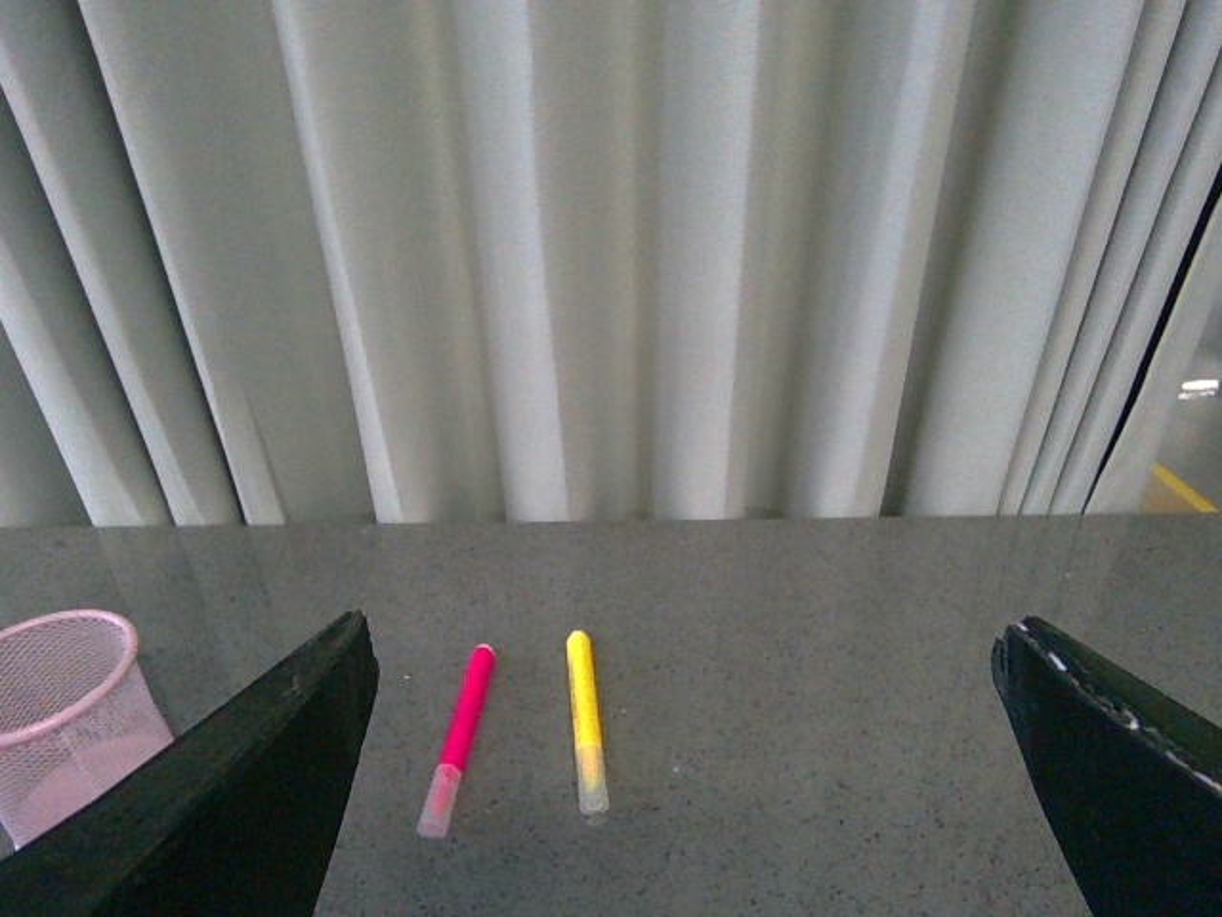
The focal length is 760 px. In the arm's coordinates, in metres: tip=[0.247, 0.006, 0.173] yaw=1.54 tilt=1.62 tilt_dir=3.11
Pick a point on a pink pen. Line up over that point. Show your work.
Pink pen: at (461, 734)
Spot straight below the gripper: below the image
Gap right in the image ≈ -0.105 m
Gap up in the image ≈ 0.246 m
Image right, in the arm's axes = (cos(yaw), sin(yaw)) = (cos(1.54), sin(1.54)) = (0.031, 1.000)
Image up, in the arm's axes = (-sin(yaw), cos(yaw)) = (-1.000, 0.031)
Move = gap right × image right + gap up × image up = -0.105 × (0.031, 1.000) + 0.246 × (-1.000, 0.031) = (-0.249, -0.097) m
Target = tip + move = (0.247, 0.006) + (-0.249, -0.097) = (-0.002, -0.091) m
Length of the move = √((-0.249)² + (-0.097)²) = 0.267 m
Already lined up (within 0.02 m)? 0.267 ≥ 0.02, so no
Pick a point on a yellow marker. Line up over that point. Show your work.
Yellow marker: at (587, 723)
Spot straight below the gripper: below the image
Gap right in the image ≈ -0.031 m
Gap up in the image ≈ 0.252 m
Image right, in the arm's axes = (cos(yaw), sin(yaw)) = (cos(1.54), sin(1.54)) = (0.031, 1.000)
Image up, in the arm's axes = (-sin(yaw), cos(yaw)) = (-1.000, 0.031)
Move = gap right × image right + gap up × image up = -0.031 × (0.031, 1.000) + 0.252 × (-1.000, 0.031) = (-0.253, -0.023) m
Target = tip + move = (0.247, 0.006) + (-0.253, -0.023) = (-0.006, -0.017) m
Length of the move = √((-0.253)² + (-0.023)²) = 0.254 m
Already lined up (within 0.02 m)? 0.254 ≥ 0.02, so no
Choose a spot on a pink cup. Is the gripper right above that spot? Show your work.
Pink cup: at (67, 717)
Spot straight below the gripper: below the image
Gap right in the image ≈ -0.259 m
Gap up in the image ≈ 0.172 m
Image right, in the arm's axes = (cos(yaw), sin(yaw)) = (cos(1.54), sin(1.54)) = (0.031, 1.000)
Image up, in the arm's axes = (-sin(yaw), cos(yaw)) = (-1.000, 0.031)
Move = gap right × image right + gap up × image up = -0.259 × (0.031, 1.000) + 0.172 × (-1.000, 0.031) = (-0.180, -0.254) m
Target = tip + move = (0.247, 0.006) + (-0.180, -0.254) = (0.067, -0.248) m
Length of the move = √((-0.180)² + (-0.254)²) = 0.311 m
Lined up (within 0.02 m)? 0.311 ≥ 0.02, so no
